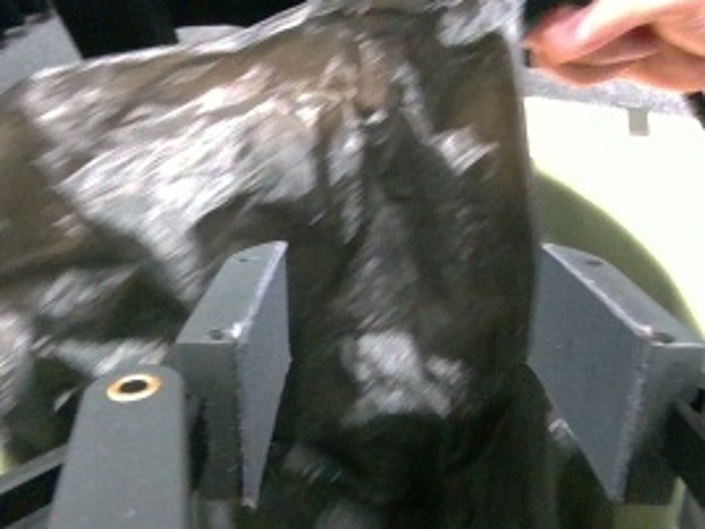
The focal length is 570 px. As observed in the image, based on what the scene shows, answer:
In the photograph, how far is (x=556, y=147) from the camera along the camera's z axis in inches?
20.33

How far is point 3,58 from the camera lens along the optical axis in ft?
7.238

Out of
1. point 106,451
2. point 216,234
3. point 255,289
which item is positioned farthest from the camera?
point 216,234

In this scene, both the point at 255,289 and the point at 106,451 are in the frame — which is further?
the point at 255,289

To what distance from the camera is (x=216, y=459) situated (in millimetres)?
77

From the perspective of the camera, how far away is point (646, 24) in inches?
8.55

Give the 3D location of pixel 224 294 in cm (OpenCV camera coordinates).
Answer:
(-1.9, 0.4, 8.5)

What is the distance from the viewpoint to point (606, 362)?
3.17 inches

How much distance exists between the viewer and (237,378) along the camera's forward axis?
73mm

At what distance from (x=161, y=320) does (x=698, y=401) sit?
0.110m

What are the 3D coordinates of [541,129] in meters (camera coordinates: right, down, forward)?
(0.181, -0.129, 0.537)

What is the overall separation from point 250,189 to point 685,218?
0.420 meters

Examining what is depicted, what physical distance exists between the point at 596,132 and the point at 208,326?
0.529 m

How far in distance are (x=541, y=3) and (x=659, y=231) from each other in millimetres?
314

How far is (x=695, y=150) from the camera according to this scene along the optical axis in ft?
1.612

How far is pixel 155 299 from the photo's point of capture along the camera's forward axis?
0.134m

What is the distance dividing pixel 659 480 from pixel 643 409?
1.1cm

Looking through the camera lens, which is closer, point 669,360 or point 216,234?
point 669,360

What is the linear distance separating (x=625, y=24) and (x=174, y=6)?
1.809 m

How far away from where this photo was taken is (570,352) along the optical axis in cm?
9.1

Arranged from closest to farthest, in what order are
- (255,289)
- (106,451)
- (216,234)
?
1. (106,451)
2. (255,289)
3. (216,234)

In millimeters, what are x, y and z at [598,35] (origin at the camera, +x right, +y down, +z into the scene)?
(86, -80, 195)
